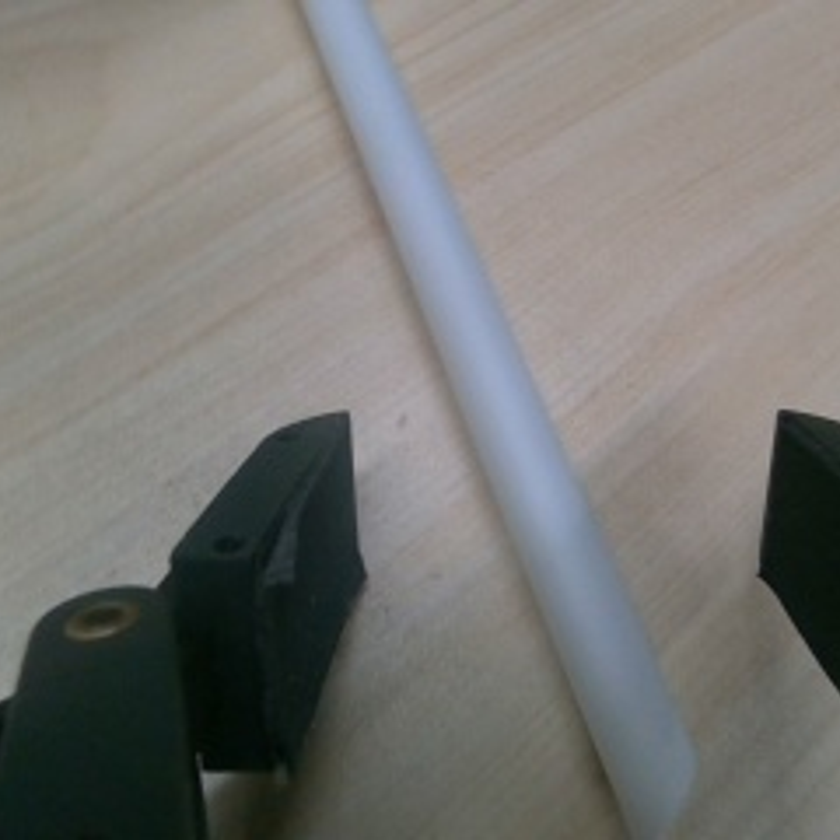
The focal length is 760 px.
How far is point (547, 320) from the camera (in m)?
0.134
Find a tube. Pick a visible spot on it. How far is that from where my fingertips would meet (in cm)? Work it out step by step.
Where the fingertips would meet: pixel (555, 470), depth ≈ 11.4 cm
Tube: pixel (502, 421), depth ≈ 11.9 cm
Forward = object depth - fingertip depth = 11.9 - 11.4 = 0.5 cm
Right of the fingertips ≈ -0.8 cm
Down from the fingertips ≈ -0.7 cm
Straight-line distance = √(forward² + right² + down²) = √(0.5² + (-0.8)² + (-0.7)²) = 1.2 cm
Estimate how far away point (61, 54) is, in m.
0.139
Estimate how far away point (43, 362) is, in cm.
11.5
